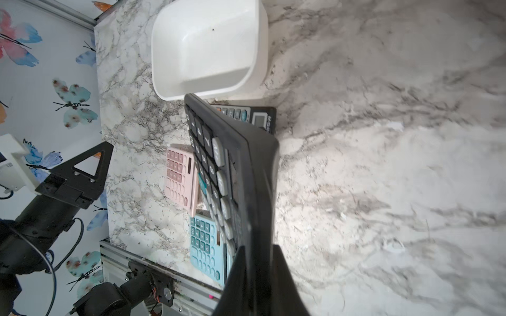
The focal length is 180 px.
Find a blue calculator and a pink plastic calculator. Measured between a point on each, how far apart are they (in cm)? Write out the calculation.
Blue calculator: pixel (206, 249), depth ≈ 37.4 cm
Pink plastic calculator: pixel (181, 178), depth ≈ 39.5 cm
Difference across the image ≈ 15.1 cm
Depth difference = 39.5 - 37.4 = 2.1 cm
Distance = √(difference across the image² + depth difference²) = √(15.1² + 2.1²) = 15.2 cm
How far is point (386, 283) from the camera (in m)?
0.247
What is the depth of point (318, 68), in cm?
26.9
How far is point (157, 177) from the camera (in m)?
0.472
